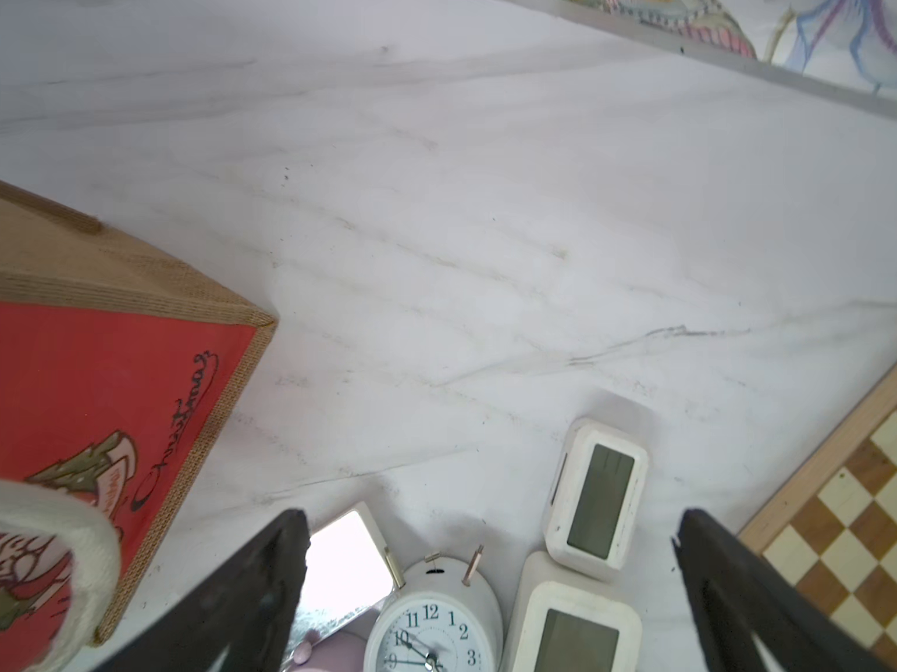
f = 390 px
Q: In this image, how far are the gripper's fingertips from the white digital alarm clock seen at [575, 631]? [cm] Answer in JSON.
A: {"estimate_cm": 20.0}
